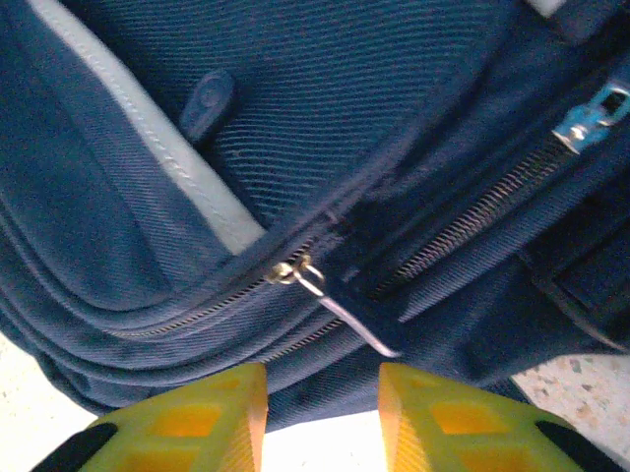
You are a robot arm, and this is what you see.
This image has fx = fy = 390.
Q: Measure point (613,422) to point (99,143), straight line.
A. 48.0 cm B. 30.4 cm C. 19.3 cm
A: C
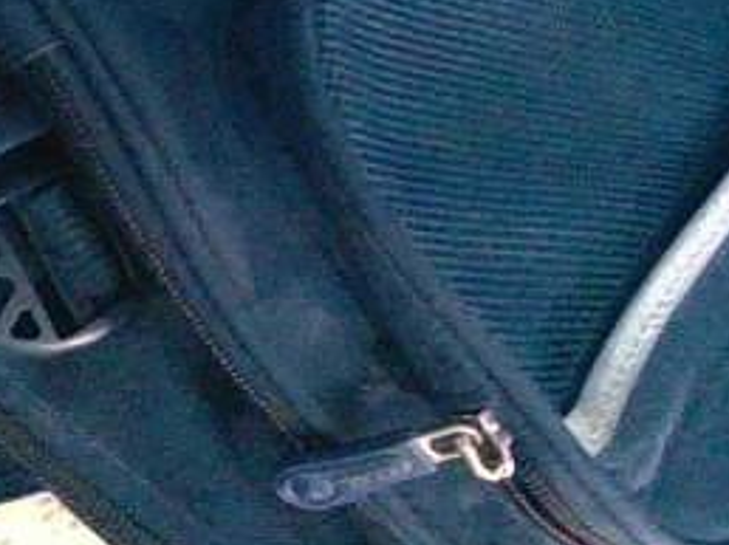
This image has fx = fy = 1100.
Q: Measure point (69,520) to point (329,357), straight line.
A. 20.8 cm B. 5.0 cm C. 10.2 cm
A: C
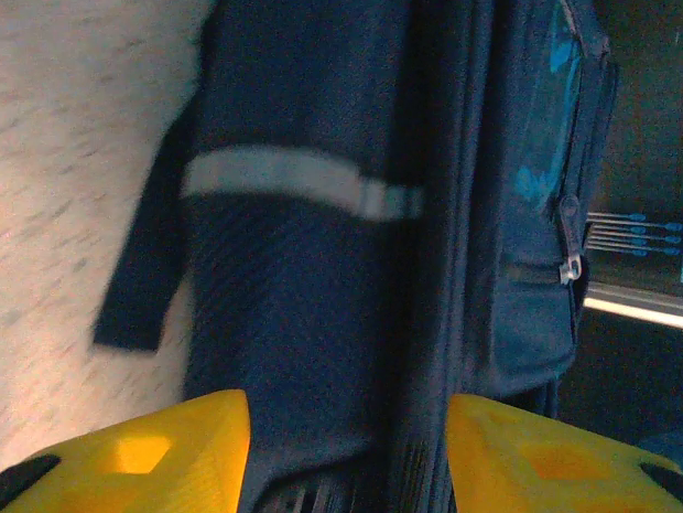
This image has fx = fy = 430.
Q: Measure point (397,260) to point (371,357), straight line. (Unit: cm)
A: 3.2 cm
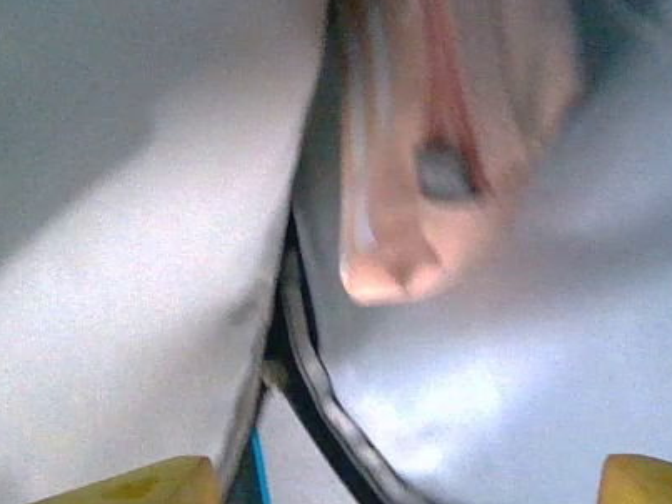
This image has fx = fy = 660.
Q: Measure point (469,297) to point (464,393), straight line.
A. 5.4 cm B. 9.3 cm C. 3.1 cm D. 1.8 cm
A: C
